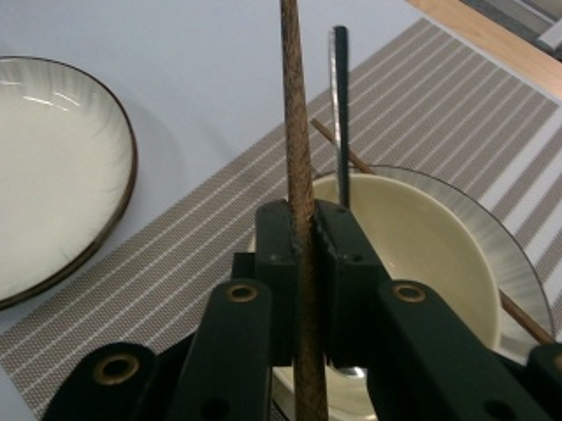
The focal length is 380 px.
the spoon at [341, 106] z-depth: 20 centimetres
measured depth of the chopstick at [294, 132]: 12 centimetres
the spoon at [341, 106] → the chopstick at [294, 132] length: 8 centimetres
point [90, 228] depth value: 23 centimetres
lens-to-point [531, 141] distance: 33 centimetres
range delta point [434, 25] minus point [62, 274]: 18 centimetres
nearer of point [417, 113] and point [480, 367]: point [480, 367]
